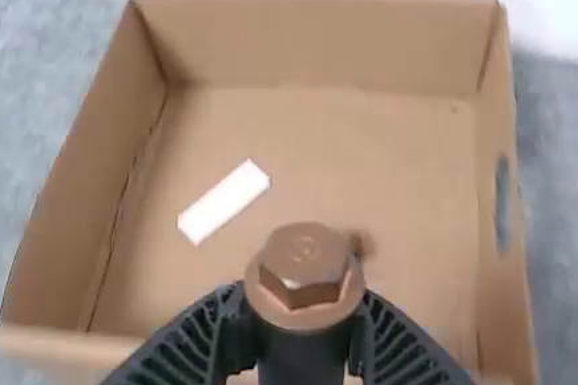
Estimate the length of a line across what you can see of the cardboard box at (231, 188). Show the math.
True span ≈ 19.7 cm
Opposite edges: (46, 183), (520, 198)
Span in pixels = √((520 − 46)² + (198 − 183)²) = 474 px
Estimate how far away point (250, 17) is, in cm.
31.5
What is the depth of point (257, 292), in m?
0.113
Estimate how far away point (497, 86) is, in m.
0.288
